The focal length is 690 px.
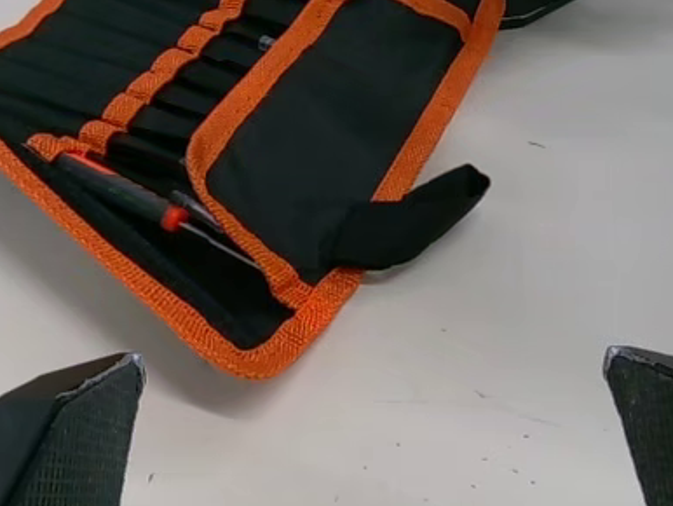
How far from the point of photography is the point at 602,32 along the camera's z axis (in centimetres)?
29.1

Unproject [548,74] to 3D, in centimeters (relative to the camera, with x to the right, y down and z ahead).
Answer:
(8.1, -6.8, 27.2)

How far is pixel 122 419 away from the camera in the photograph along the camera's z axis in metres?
0.093

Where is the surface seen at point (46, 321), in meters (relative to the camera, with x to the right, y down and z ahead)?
(-0.081, 0.019, 0.189)

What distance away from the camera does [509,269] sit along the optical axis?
21.1 cm

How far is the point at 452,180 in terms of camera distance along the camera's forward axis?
0.219 m

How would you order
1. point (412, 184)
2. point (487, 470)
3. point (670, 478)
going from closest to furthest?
point (670, 478) < point (487, 470) < point (412, 184)

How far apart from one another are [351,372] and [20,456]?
0.128 meters

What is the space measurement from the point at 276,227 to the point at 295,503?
8.2 cm

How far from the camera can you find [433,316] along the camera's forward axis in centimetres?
19.9

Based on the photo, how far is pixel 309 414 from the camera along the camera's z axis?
6.95 inches

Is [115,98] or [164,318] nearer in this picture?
[164,318]

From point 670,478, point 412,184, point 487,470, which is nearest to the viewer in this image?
point 670,478

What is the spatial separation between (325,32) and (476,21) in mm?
61

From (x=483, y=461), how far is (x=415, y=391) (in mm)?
25

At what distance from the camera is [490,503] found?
16.3cm

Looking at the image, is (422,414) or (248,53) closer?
(422,414)

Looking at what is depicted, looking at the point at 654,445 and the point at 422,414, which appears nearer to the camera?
the point at 654,445

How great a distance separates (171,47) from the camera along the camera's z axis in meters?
0.255

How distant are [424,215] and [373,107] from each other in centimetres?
5.5

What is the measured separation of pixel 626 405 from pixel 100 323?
14.1 cm

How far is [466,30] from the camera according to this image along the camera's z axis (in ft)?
0.901

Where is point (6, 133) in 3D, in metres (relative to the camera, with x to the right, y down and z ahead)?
(-0.100, -0.036, 0.208)
